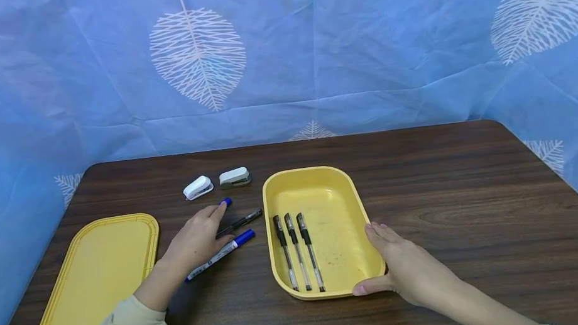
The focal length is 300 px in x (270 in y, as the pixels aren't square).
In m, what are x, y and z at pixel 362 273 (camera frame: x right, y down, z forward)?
(0.115, 0.196, 0.511)

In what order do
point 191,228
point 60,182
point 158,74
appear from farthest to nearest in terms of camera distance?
point 60,182 → point 158,74 → point 191,228

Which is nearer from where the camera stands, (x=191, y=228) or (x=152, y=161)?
(x=191, y=228)

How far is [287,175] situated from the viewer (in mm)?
627

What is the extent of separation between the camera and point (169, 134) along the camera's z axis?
64.5cm

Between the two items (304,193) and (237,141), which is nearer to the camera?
(304,193)

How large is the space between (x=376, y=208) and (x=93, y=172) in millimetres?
631

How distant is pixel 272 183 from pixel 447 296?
1.182 feet

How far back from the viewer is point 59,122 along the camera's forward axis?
55.9cm

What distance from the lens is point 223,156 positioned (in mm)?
699

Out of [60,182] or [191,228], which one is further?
[60,182]

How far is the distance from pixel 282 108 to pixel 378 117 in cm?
22.1

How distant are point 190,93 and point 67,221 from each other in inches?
15.28

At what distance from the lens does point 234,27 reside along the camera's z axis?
0.473 meters

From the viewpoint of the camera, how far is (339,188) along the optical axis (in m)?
0.615

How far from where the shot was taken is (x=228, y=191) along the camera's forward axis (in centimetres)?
64.8

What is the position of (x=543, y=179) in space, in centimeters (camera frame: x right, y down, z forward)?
(48.3, 3.4, 62.9)

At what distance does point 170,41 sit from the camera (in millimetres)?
472

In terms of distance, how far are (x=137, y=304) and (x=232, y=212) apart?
0.255 meters

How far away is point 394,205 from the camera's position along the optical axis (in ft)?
1.966

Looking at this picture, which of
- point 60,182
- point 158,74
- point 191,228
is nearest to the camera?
point 191,228

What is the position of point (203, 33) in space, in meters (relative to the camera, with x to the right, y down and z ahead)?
(-0.143, -0.239, 0.475)

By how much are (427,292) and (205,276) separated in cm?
33.5
